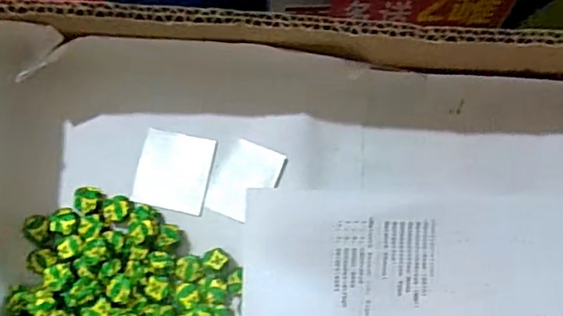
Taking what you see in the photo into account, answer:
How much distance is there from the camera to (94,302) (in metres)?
0.237

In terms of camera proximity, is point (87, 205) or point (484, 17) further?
point (484, 17)

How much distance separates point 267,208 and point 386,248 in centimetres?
5.8

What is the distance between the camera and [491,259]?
25.3cm

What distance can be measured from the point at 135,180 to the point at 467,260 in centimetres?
16.0

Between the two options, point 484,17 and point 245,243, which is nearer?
point 245,243

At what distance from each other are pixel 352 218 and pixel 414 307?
5.0 centimetres

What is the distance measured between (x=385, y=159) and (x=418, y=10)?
37.5 cm

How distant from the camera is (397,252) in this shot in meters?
0.252

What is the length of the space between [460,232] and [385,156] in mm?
49

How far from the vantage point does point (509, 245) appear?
0.253 meters

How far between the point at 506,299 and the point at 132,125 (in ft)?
0.631

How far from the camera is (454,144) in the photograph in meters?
0.260

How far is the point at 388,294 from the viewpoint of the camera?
25.0 centimetres

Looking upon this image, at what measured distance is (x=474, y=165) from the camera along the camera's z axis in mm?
257

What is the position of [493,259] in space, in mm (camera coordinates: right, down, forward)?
(98, 47, 253)

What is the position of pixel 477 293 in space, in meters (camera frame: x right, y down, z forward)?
(0.091, 0.062, 0.252)

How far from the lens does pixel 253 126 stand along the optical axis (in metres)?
0.258

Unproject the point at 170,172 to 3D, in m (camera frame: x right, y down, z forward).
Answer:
(-0.052, 0.007, 0.257)

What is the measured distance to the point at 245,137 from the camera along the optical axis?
0.842 ft

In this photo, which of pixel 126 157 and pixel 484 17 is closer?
pixel 126 157
